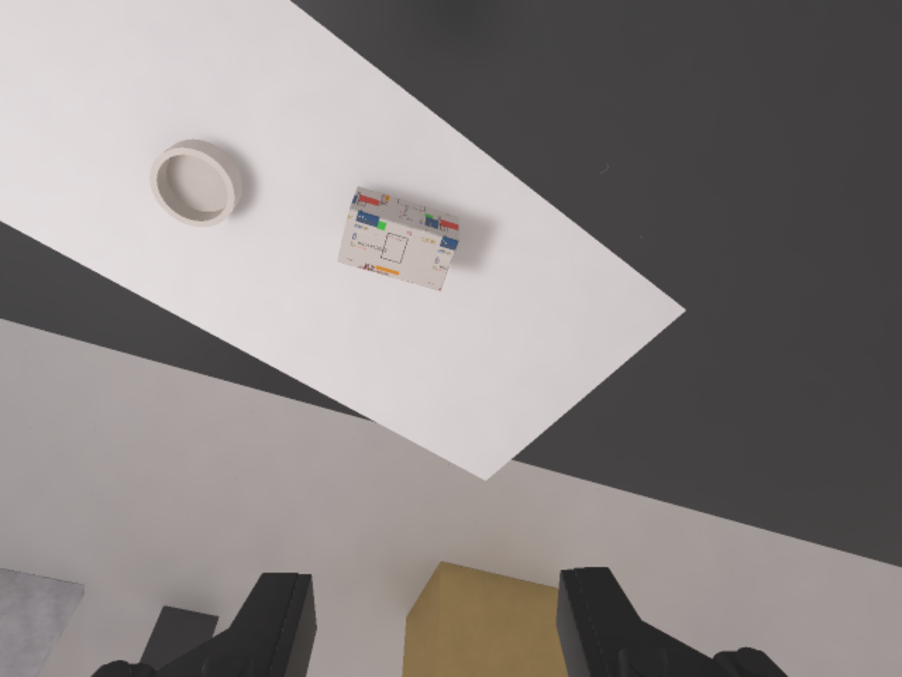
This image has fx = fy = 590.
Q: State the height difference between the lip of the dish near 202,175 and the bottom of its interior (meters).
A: roughly 0.015 metres
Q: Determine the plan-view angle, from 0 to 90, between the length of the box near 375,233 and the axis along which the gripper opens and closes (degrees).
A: roughly 17 deg
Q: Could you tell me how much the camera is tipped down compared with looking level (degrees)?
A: roughly 55 deg
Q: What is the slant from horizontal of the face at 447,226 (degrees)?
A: roughly 90 deg
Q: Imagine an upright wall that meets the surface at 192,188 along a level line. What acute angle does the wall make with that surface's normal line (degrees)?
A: roughly 0 deg
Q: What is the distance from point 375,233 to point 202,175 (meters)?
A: roughly 0.124 metres
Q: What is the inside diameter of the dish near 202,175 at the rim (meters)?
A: roughly 0.044 metres
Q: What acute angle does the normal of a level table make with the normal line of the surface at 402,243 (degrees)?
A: roughly 0 deg
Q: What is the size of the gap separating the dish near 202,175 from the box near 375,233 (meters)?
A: roughly 0.073 metres
